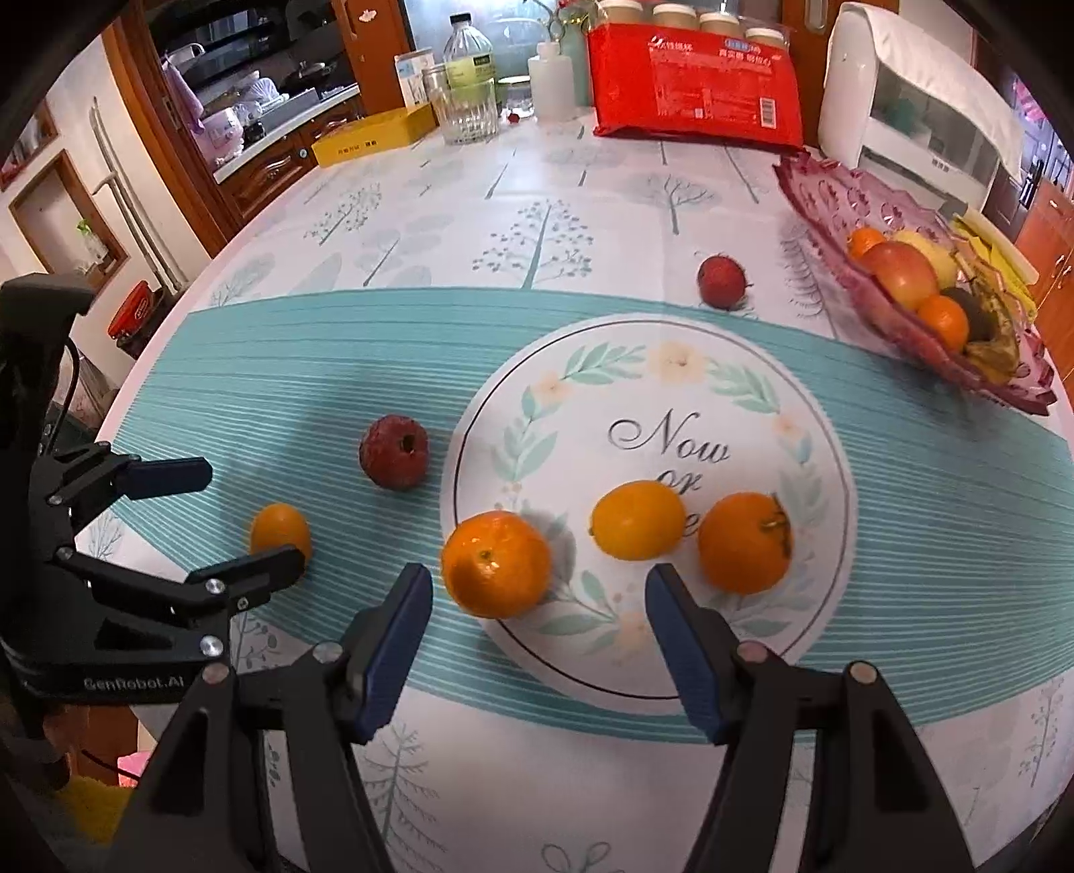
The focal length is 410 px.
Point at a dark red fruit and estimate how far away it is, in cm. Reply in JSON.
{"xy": [395, 452], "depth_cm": 16.8}
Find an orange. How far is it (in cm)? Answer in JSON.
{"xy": [497, 563], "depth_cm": 13.5}
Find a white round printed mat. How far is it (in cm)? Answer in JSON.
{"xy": [672, 417], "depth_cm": 19.3}
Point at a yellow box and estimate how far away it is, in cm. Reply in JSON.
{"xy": [376, 138], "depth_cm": 43.2}
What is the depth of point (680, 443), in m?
0.186
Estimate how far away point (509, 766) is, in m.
0.129
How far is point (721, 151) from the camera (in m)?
0.355
